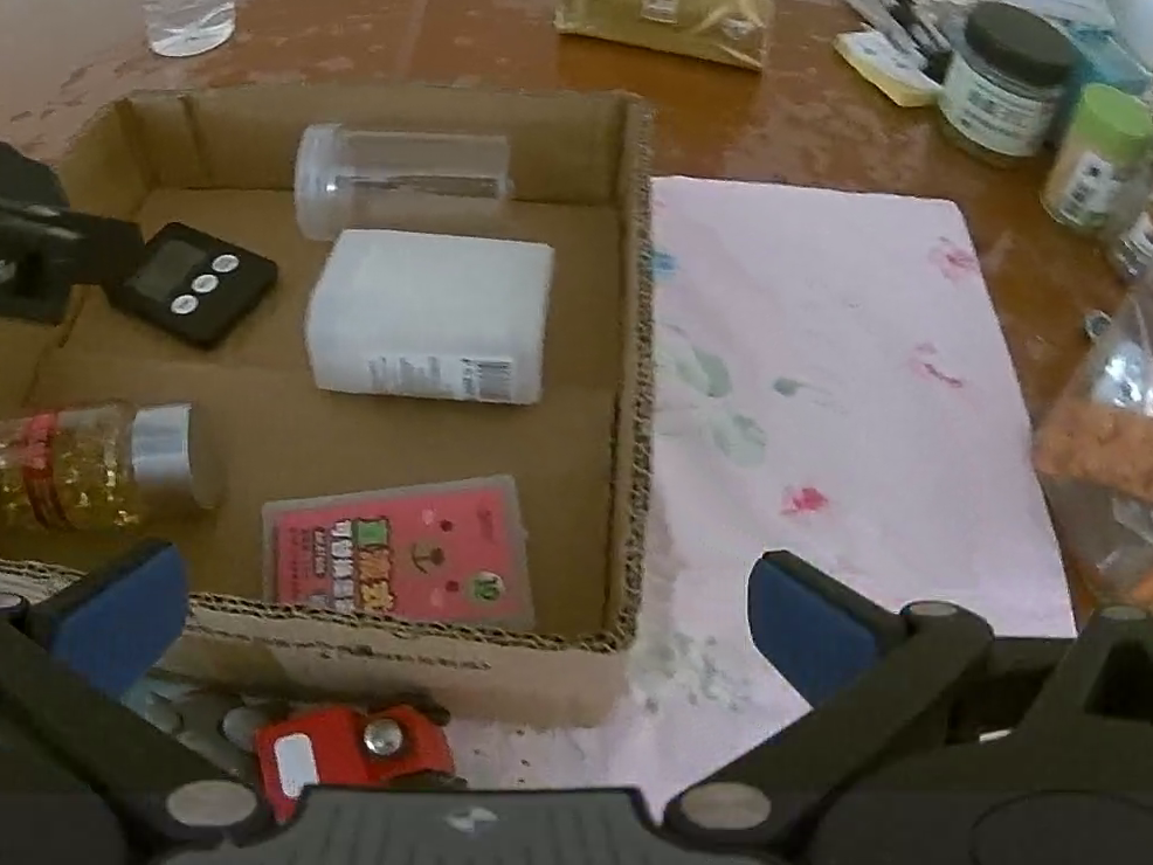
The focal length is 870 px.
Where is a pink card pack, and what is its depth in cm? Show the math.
Pixel: (400, 561)
Opposite edges: (266, 581), (526, 552)
Size in the image = √((526 − 266)² + (581 − 552)²) = 262 px
Actual size ≈ 8.6 cm
Depth = focal length × actual size ÷ size in the image = 870 × 8.6 ÷ 262 = 28.6 cm
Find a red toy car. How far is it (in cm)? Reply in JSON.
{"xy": [350, 753], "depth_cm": 21.5}
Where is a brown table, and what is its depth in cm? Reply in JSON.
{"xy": [455, 16], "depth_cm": 54.9}
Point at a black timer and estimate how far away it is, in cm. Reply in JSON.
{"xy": [195, 281], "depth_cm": 36.3}
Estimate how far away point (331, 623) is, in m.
0.21
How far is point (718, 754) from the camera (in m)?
0.25
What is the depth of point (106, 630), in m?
0.10
